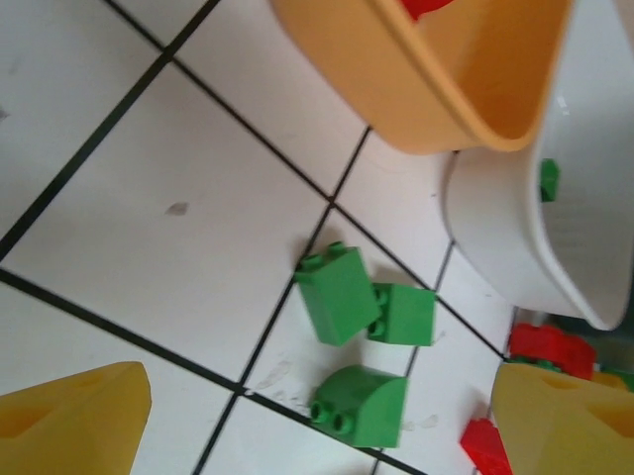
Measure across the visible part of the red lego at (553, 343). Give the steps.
Actual size: about 2.5 cm
Edges: (549, 361), (558, 329)
Apparent size = sqrt((558 - 549)^2 + (361 - 329)^2) = 33 px
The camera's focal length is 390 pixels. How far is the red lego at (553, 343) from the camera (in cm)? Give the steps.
Distance = focal length * actual size / apparent size = 390 * 2.5 / 33 = 29.5 cm
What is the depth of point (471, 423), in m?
0.26
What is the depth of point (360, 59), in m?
0.17
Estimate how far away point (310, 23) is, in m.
0.17
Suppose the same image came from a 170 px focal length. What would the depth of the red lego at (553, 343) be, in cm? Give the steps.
Distance = focal length * actual size / apparent size = 170 * 2.5 / 33 = 12.9 cm
